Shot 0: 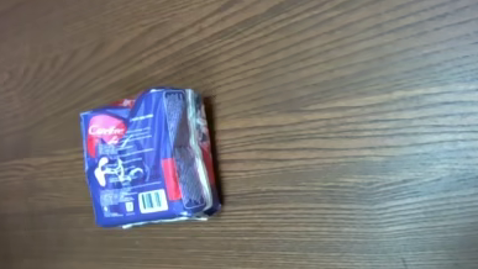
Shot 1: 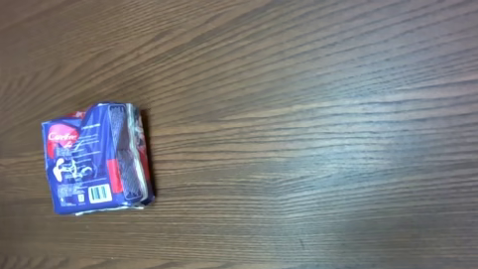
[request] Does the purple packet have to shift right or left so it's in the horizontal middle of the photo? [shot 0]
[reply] Right
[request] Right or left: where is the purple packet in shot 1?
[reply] Left
